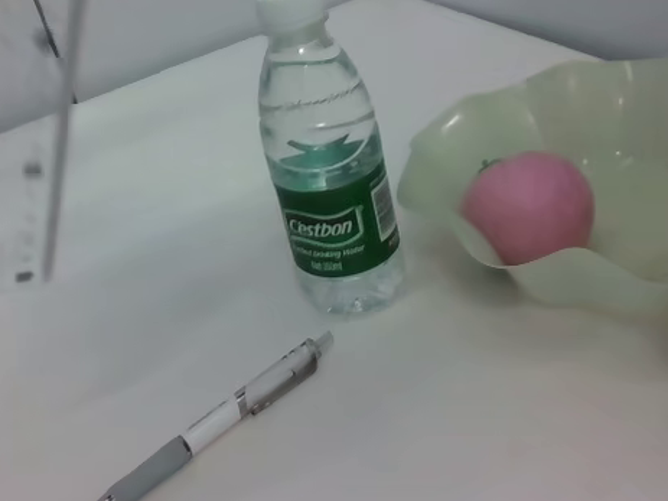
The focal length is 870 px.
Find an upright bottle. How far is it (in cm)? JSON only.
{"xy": [329, 152], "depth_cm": 42.4}
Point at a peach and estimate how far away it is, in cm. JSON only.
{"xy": [525, 207], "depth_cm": 43.4}
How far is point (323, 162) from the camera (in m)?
0.426
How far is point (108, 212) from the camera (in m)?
0.647
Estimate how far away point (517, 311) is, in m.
0.441
